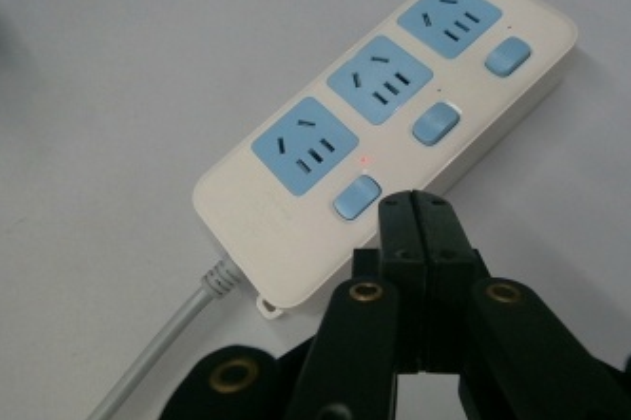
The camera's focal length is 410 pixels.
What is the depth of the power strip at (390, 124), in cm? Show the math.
True span ≈ 16.5 cm
Opposite edges: (234, 259), (537, 0)
Span in pixels = √((537 − 234)² + (259 − 0)²) = 399 px
Depth = focal length × true span / span in pixels = 410 × 16.5 / 399 = 17.0 cm
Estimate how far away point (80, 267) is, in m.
0.20
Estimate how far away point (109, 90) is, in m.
0.24
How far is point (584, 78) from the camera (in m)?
0.19
